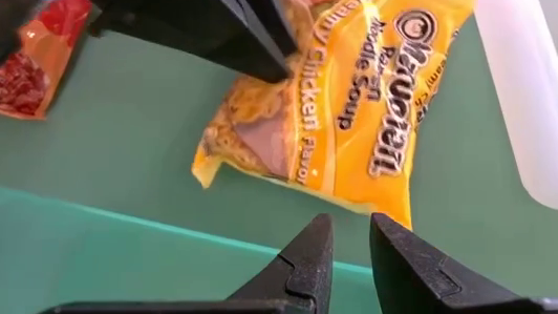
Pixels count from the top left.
(1) Which is more near to the fingers, the yellow packet at <314, 131> or the red-orange packet at <25, 80>?
Solution: The yellow packet
